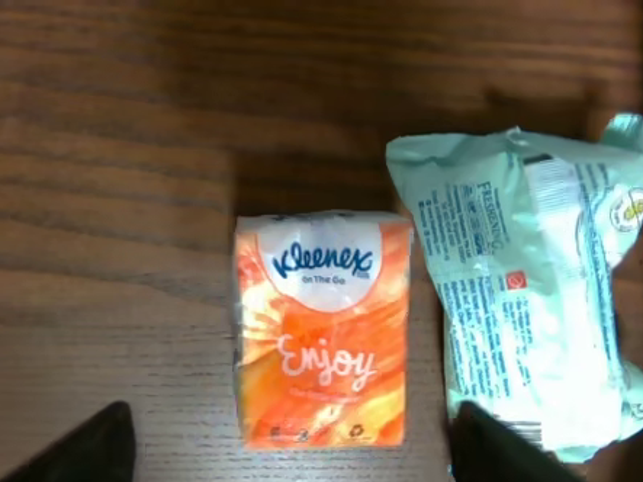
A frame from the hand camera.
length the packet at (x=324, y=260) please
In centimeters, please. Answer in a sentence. The longest side of the packet at (x=324, y=260) is approximately 7.2 centimeters.
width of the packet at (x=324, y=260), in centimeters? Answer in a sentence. The real width of the packet at (x=324, y=260) is roughly 4.9 centimeters.
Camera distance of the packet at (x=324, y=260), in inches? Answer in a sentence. From the viewpoint of this photo, the packet at (x=324, y=260) is 5.3 inches away.
